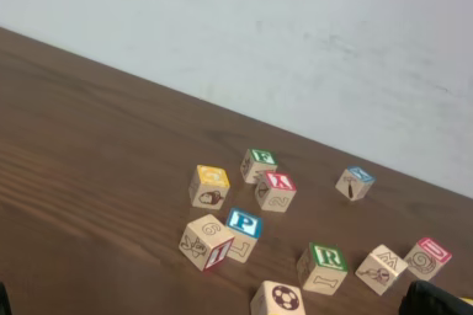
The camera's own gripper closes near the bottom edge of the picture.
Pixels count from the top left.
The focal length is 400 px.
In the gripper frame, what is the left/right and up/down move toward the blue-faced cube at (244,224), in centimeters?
Right 3.6 cm / down 12.6 cm.
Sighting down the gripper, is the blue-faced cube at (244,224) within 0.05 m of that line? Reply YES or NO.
NO.
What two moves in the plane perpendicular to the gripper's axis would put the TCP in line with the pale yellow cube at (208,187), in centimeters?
Right 0.6 cm / down 11.6 cm.
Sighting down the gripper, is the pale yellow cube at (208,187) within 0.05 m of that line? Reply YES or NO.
NO.
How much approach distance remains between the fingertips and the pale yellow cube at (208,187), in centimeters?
About 26.3 cm.
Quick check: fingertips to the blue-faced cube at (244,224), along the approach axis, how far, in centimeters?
About 21.6 cm.
